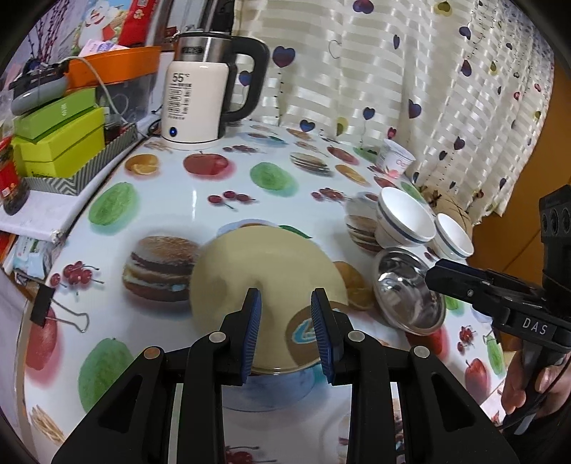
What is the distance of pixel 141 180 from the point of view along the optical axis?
11.27 inches

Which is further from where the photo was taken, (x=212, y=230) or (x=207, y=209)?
(x=207, y=209)

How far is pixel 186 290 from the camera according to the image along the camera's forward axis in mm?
203

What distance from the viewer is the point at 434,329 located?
19.9 centimetres

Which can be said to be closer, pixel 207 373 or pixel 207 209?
pixel 207 373

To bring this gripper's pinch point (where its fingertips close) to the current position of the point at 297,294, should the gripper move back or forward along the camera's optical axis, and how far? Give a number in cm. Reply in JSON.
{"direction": "forward", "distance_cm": 7.9}

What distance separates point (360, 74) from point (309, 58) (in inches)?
6.68

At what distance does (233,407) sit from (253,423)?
22mm

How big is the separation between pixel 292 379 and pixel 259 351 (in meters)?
0.048

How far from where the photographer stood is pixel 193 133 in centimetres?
35.8

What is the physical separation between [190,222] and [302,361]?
0.681ft

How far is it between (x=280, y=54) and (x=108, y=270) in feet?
1.940

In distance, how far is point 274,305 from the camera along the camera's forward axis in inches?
7.81

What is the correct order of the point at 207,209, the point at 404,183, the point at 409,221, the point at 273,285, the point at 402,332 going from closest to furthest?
the point at 273,285
the point at 402,332
the point at 207,209
the point at 409,221
the point at 404,183

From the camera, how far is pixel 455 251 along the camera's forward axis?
31.4 cm

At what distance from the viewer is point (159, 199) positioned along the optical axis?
0.272 metres

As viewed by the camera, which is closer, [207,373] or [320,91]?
[207,373]

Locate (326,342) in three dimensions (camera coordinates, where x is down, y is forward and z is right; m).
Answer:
(0.040, 0.079, 0.017)

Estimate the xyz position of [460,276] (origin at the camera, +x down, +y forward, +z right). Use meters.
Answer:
(0.027, 0.119, 0.128)

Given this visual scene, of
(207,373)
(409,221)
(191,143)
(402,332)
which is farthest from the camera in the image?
(191,143)

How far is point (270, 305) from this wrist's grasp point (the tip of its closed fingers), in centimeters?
7.3

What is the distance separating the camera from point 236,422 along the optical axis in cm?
13.2

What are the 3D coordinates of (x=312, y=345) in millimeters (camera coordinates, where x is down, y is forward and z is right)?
(91, 172, 25)

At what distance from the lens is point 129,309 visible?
16.8 centimetres

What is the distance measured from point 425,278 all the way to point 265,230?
167mm

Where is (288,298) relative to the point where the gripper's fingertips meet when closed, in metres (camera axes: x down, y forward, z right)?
(0.021, 0.075, 0.004)

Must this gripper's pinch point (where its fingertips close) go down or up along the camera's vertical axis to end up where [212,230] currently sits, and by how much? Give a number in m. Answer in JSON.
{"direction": "up", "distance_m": 0.046}
